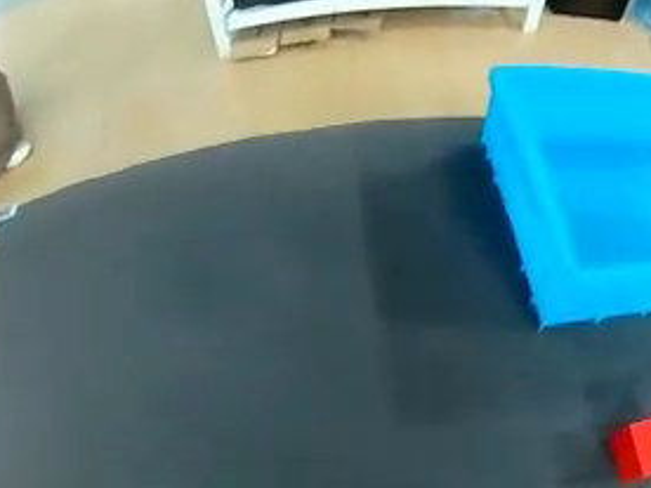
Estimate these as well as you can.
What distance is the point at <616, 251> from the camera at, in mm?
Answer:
289 millimeters from the camera.
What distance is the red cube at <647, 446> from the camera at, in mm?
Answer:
195 millimeters from the camera.
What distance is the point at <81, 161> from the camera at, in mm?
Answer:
1545 millimeters from the camera.
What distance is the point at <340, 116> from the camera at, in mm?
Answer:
1445 millimeters from the camera.
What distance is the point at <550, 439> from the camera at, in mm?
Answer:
230 millimeters from the camera.
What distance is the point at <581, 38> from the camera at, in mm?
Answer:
1618 millimeters from the camera.
